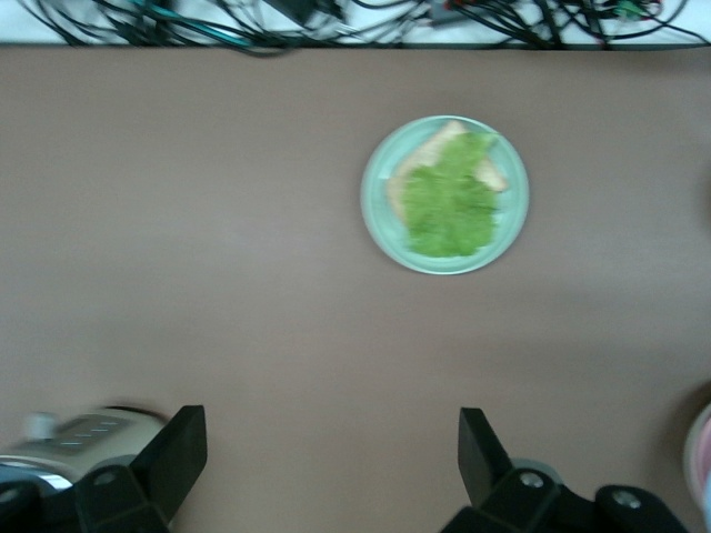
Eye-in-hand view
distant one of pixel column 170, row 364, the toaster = Pixel column 170, row 364.
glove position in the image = Not visible.
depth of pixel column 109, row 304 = 61 cm.
